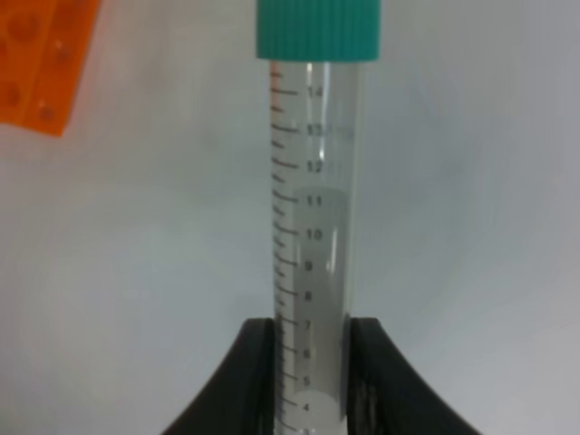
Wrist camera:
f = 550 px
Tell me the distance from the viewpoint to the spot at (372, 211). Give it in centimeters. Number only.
33
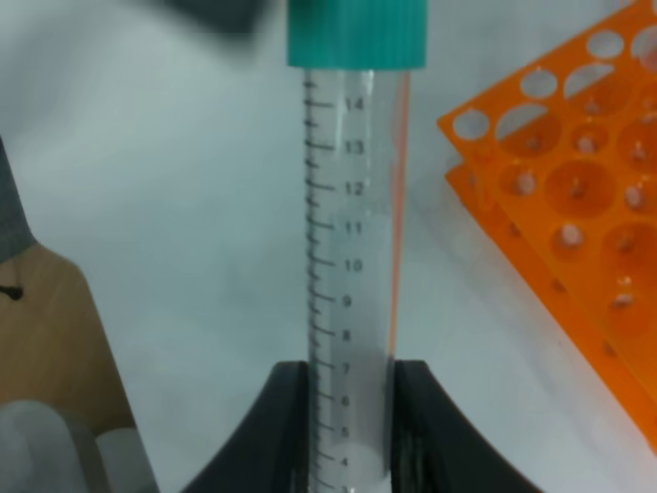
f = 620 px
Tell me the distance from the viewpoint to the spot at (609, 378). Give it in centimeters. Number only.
28
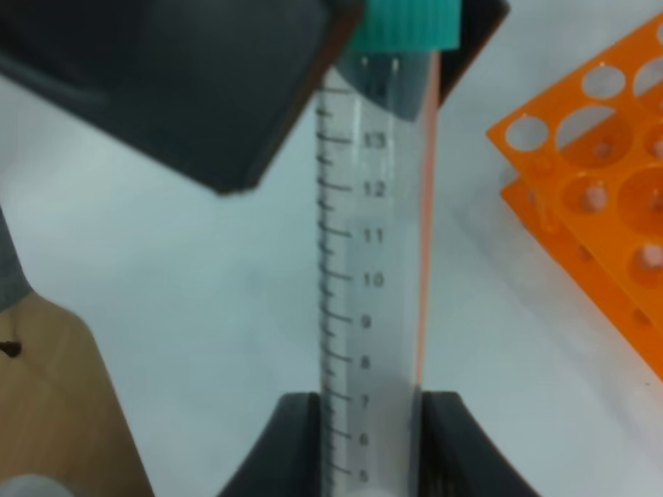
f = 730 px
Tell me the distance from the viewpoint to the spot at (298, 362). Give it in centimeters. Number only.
35
